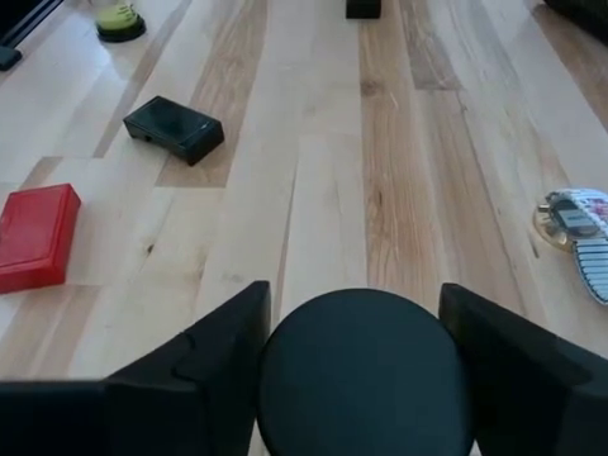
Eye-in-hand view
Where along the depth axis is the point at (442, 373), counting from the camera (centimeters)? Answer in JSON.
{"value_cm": 7.9}
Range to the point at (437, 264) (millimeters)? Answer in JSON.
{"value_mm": 219}
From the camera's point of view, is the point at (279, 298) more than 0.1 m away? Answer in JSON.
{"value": true}
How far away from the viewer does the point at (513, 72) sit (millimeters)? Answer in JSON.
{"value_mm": 338}
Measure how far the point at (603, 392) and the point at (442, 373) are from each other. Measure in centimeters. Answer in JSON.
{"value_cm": 2.9}
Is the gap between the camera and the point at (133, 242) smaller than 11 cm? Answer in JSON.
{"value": false}
